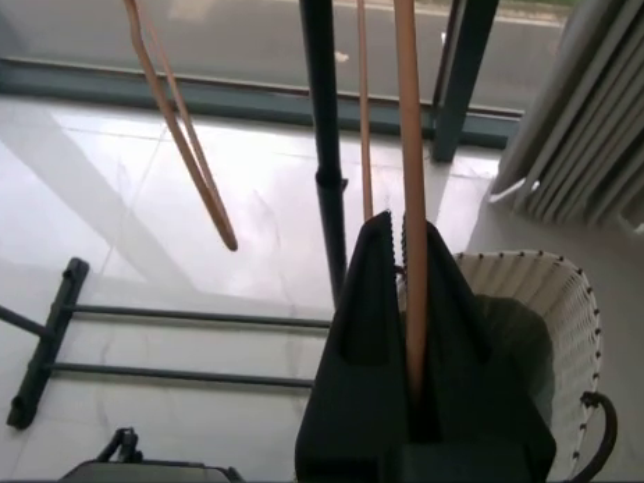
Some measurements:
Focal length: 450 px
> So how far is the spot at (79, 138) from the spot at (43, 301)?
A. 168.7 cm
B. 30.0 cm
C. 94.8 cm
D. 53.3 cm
D
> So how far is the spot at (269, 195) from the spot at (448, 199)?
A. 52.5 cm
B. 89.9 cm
A
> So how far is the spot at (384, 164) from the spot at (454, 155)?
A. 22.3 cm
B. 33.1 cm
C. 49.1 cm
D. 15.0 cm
A
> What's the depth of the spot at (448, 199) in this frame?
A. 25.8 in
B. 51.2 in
B
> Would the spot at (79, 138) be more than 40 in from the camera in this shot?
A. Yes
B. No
A
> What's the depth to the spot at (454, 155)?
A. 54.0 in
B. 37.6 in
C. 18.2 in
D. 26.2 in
A
